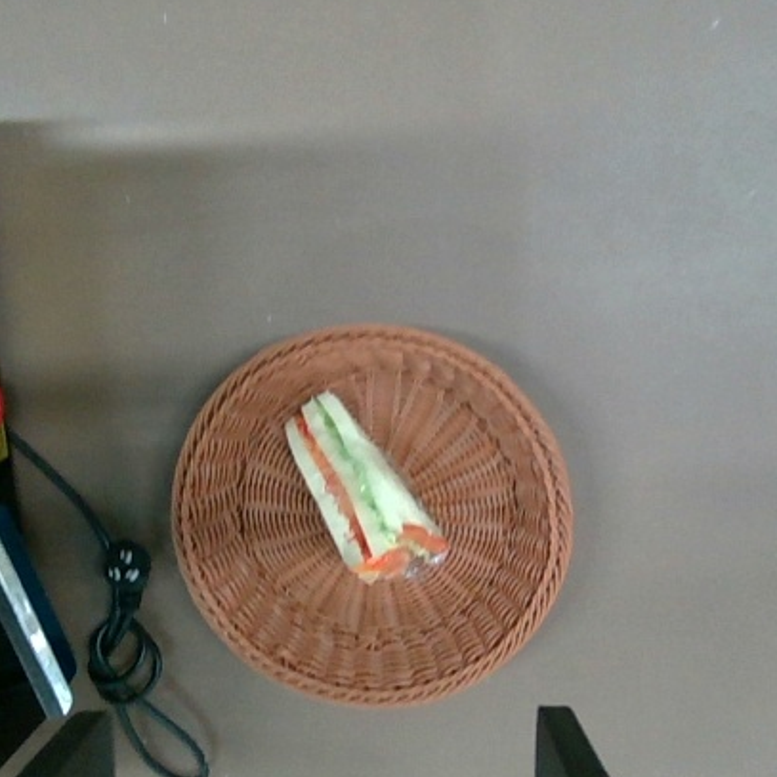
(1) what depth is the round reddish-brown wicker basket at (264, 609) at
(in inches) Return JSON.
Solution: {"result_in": 23.1}
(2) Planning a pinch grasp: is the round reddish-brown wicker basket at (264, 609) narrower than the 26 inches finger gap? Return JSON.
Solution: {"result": true}
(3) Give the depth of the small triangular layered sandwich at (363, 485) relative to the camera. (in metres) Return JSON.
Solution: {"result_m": 0.493}
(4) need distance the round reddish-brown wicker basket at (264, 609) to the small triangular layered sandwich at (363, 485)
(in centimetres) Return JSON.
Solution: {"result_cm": 16.7}
